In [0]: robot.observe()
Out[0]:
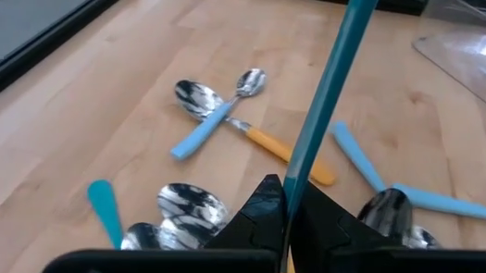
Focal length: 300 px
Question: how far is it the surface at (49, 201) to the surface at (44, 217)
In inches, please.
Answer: Approximately 0.6 inches

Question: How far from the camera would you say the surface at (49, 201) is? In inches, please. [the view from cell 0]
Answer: Approximately 10.3 inches

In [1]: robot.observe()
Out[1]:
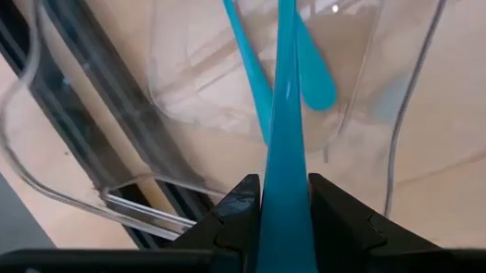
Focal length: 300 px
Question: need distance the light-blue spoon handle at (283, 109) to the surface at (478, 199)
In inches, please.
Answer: Approximately 7.3 inches

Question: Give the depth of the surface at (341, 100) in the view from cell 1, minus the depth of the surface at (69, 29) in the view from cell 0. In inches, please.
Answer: -9.0 inches

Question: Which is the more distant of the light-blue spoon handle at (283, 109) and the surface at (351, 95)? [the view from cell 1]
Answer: The surface at (351, 95)

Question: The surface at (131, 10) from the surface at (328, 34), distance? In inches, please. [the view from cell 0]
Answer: Approximately 12.3 inches

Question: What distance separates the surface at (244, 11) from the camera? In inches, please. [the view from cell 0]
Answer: Approximately 19.1 inches

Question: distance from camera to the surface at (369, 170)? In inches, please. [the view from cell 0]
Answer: Approximately 10.8 inches

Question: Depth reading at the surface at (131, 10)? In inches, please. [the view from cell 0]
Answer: Approximately 19.0 inches

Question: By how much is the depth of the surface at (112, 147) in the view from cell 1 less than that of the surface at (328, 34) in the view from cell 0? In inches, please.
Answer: 7.6 inches

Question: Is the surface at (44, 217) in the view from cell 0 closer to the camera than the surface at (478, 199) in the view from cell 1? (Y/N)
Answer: N

